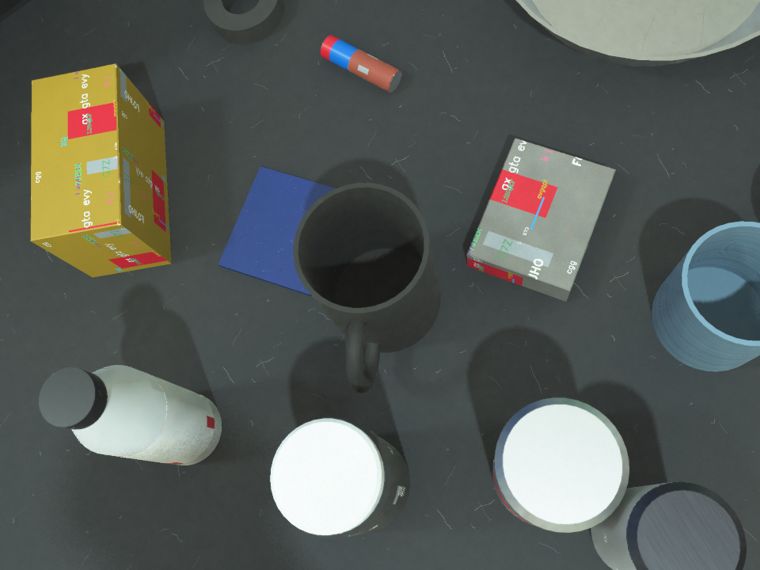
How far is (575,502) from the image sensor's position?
0.367 m

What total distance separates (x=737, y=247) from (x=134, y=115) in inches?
16.46

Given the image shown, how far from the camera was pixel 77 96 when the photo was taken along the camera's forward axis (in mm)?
520

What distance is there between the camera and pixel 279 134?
586 mm

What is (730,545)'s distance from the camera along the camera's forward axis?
34.2cm

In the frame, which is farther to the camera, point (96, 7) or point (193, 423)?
point (96, 7)

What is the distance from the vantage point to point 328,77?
595 mm

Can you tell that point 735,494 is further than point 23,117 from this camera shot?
No

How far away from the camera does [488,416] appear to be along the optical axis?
50.4 cm

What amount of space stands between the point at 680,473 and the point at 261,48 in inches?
17.47

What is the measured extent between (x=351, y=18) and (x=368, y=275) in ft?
0.720

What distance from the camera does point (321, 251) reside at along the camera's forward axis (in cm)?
48.3

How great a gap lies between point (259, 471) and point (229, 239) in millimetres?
171

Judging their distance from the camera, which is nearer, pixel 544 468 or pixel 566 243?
pixel 544 468

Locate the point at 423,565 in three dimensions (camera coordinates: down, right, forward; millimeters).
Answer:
(180, 28, 483)

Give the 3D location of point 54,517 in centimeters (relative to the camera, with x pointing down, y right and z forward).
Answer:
(16.2, -22.7, 52.5)

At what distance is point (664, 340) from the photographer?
494 mm
